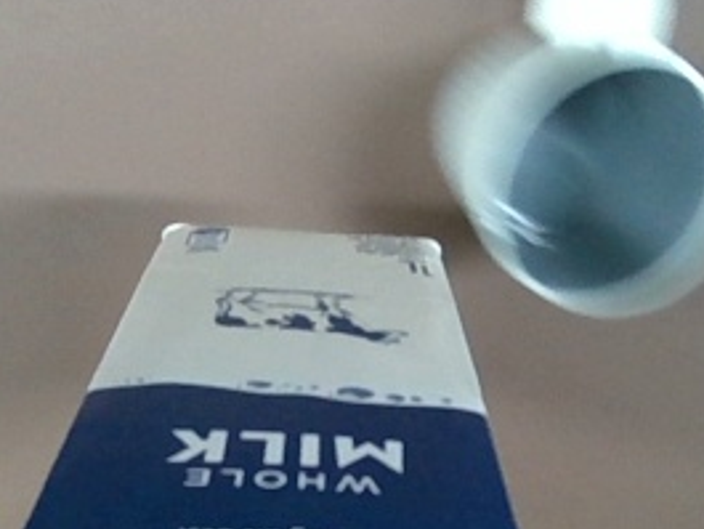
Q: Pixel column 378, row 498 vs the cup at column 599, row 182: is the first one farther from the camera? Return a boolean.
A: false
Q: Is it the case that pixel column 373, row 373 is closer to the camera than pixel column 418, row 280? Return a boolean.
A: true
Q: Measure pixel column 556, row 33 to the cup at column 599, row 182, straight line.
A: It comes to 2.4 in.
